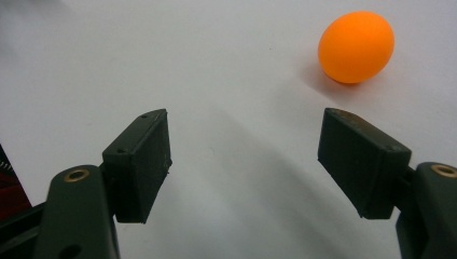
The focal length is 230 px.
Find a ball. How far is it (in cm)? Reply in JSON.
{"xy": [357, 45], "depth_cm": 12.8}
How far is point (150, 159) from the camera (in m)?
0.082
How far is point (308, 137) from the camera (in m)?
0.133
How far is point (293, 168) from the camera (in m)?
0.126
